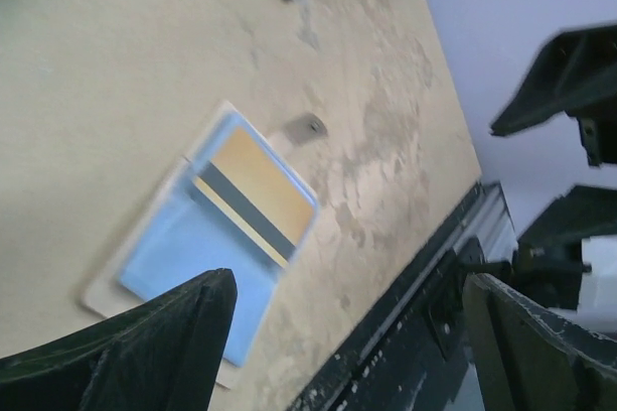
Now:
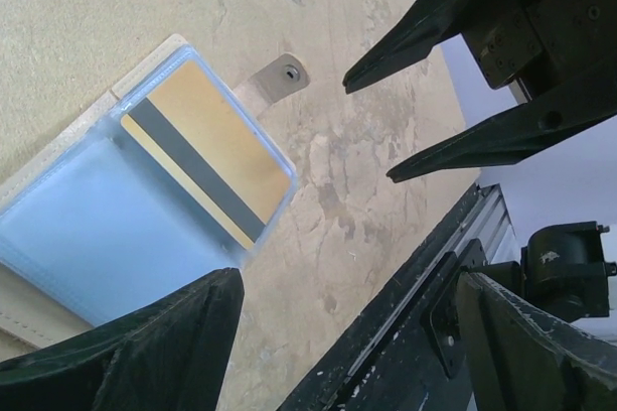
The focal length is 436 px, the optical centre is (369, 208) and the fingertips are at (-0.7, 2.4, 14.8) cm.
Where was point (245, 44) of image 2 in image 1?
[274, 95]
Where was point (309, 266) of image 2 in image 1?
[328, 273]
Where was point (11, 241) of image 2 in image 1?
[138, 277]
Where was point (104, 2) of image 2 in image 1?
[174, 85]
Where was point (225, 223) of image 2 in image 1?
[266, 247]
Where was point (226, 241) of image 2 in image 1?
[267, 261]
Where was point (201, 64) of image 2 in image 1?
[243, 122]
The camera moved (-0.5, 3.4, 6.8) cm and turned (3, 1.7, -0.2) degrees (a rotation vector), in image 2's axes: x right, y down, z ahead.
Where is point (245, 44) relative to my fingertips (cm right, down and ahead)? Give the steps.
Same point in image 1: (274, 95)
Lens distortion: small
Corrected for the turn = (274, 95) rotated by (-3, -1.7, 0.2) degrees = (262, 118)
Parallax in y = 118 - 44 = 74 px
Pixels from centre = 118 - 208 = -90 px
Depth = (focal length * move down - pixels from centre * move ahead) / parallax = (436 * 3.4 - (-90) * 6.8) / 74 = (1482.4 - (-612)) / 74 = 2094.4 / 74 = 28.3 cm
Right of the camera = (x - centre x) * depth / focal length = (245 - 369) * 28.3 / 436 = -8.0 cm
Down from the camera = (y - centre y) * depth / focal length = (44 - 208) * 28.3 / 436 = -10.6 cm
Offset = (right, down, depth) - fingertips = (-8.0, -10.6, 28.3) - (-0.7, 2.4, 14.8) = (-7.3, -13.0, 13.5) cm
Between the fingers? no
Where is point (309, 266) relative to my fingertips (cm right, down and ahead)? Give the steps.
Same point in image 1: (328, 273)
Lens distortion: small
Corrected for the turn = (328, 273) rotated by (-3, -1.7, 0.2) degrees = (314, 297)
Parallax in y = 297 - 266 = 31 px
Pixels from centre = 297 - 208 = 89 px
Depth = (focal length * move down - pixels from centre * move ahead) / parallax = (436 * 3.4 - 89 * 6.8) / 31 = (1482.4 - 605.2) / 31 = 877.2 / 31 = 28.3 cm
Right of the camera = (x - centre x) * depth / focal length = (309 - 369) * 28.3 / 436 = -3.9 cm
Down from the camera = (y - centre y) * depth / focal length = (266 - 208) * 28.3 / 436 = 3.8 cm
Offset = (right, down, depth) - fingertips = (-3.9, 3.8, 28.3) - (-0.7, 2.4, 14.8) = (-3.2, 1.4, 13.5) cm
Between the fingers? no
